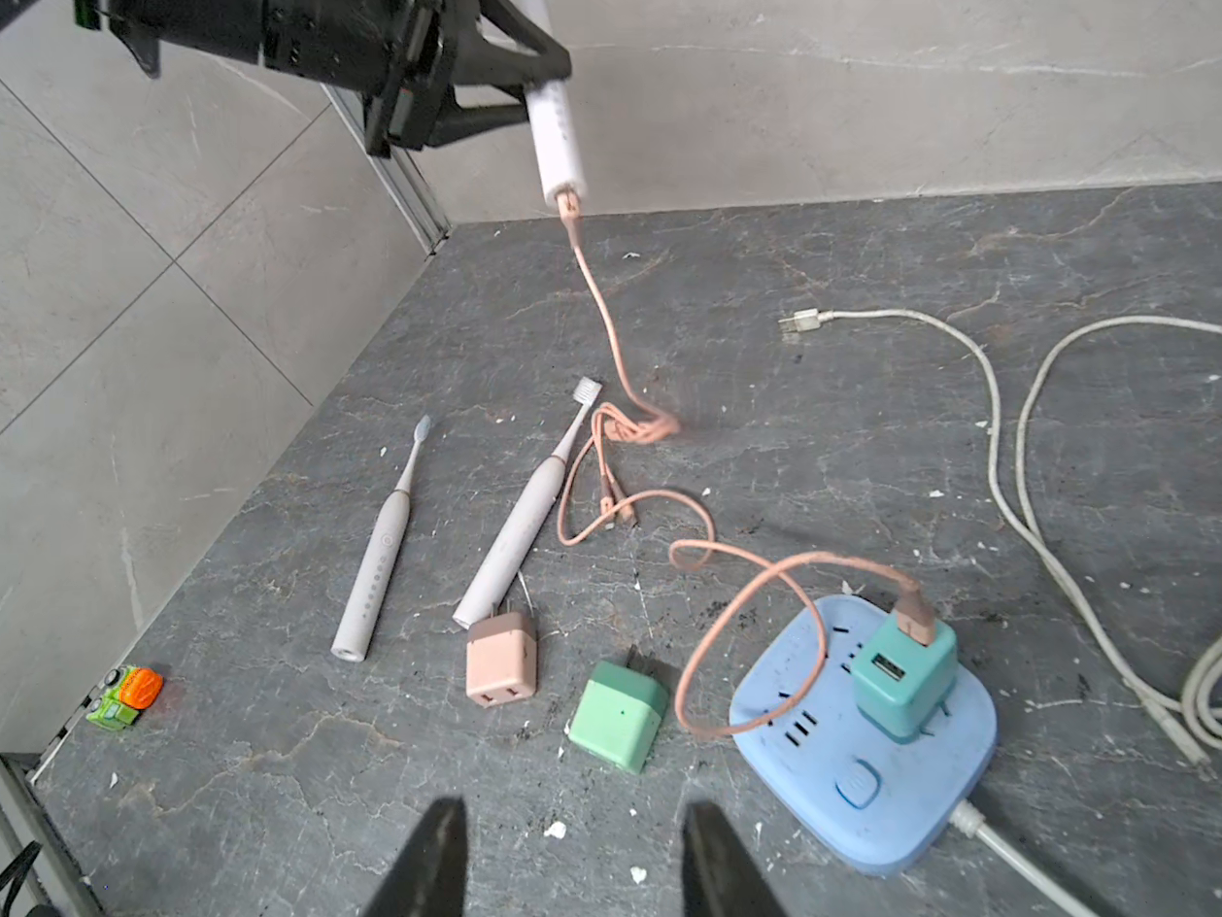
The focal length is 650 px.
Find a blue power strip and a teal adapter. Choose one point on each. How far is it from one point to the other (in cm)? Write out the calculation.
Blue power strip: pixel (870, 792), depth ≈ 28.0 cm
Teal adapter: pixel (902, 675), depth ≈ 25.9 cm
Difference in the image plane ≈ 5.4 cm
Depth difference = 28.0 − 25.9 = 2.1 cm
Straight-line distance = √(difference in the image plane² + depth difference²) = √(5.4² + 2.1²) = 5.8 cm
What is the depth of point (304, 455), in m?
0.680
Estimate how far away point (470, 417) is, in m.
0.602
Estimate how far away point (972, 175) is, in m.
0.507
